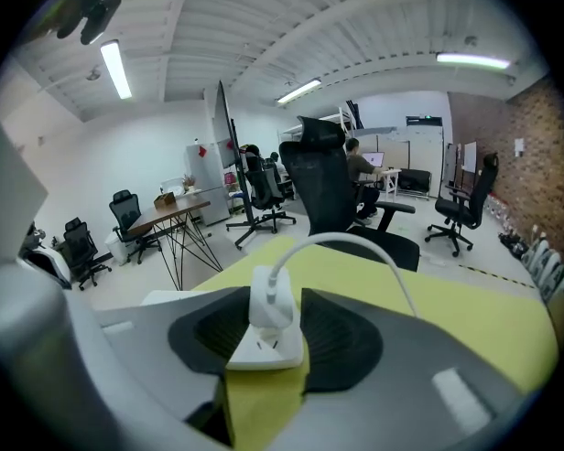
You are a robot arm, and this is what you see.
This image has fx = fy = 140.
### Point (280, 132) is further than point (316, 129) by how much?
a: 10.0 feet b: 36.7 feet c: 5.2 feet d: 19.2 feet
a

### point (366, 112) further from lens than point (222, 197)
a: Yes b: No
a

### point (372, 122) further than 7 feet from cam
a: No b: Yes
b

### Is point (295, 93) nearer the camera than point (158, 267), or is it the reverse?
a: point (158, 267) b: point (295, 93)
a

